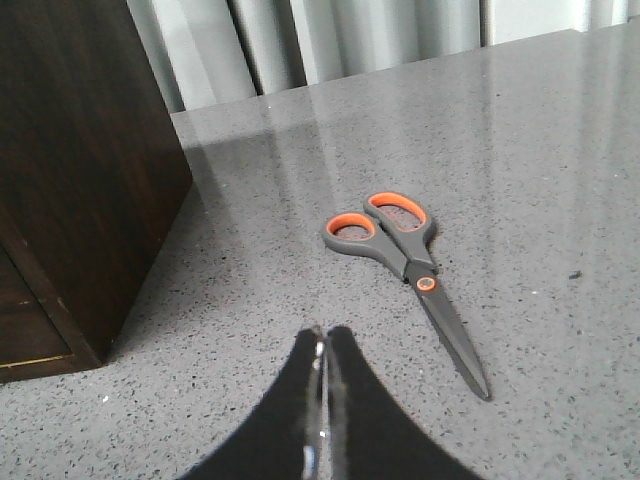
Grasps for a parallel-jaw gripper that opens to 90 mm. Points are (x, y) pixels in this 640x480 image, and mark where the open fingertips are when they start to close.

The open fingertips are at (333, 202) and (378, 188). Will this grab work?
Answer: No

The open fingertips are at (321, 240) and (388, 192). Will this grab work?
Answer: No

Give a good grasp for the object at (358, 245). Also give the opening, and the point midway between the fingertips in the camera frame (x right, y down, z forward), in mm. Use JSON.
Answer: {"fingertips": [[385, 287], [448, 257]], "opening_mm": 49, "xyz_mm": [60, 27, 315]}

